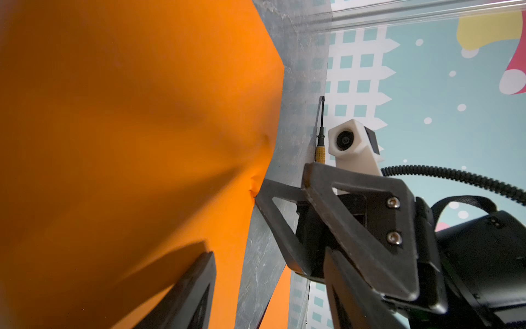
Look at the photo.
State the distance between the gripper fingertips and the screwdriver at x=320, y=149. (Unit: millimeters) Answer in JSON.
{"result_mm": 354}
